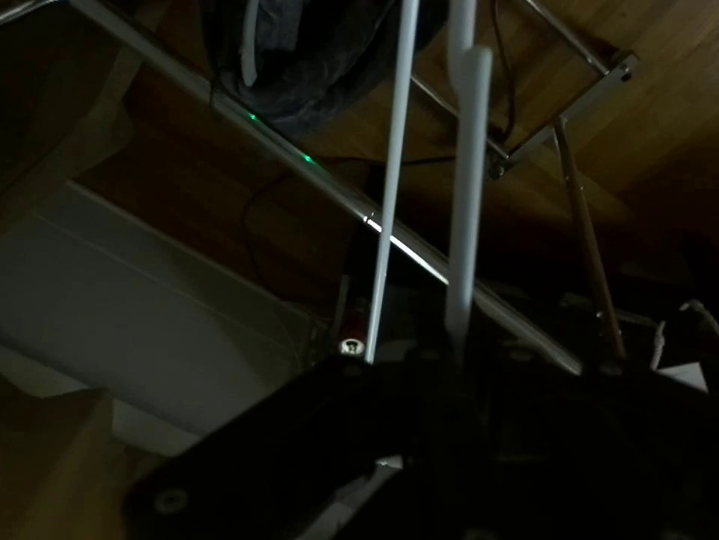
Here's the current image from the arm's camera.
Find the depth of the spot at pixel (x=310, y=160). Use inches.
The camera is 19.0in from the spot at pixel (x=310, y=160).
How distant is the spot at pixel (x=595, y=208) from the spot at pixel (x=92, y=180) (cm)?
I'd say 138.0cm.
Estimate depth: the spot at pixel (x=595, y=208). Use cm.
It's 140.3cm away.
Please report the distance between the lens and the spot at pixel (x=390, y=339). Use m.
It's about 1.180m away.
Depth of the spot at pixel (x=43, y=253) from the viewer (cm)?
Close to 139.3cm.
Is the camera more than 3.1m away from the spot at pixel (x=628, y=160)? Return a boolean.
False
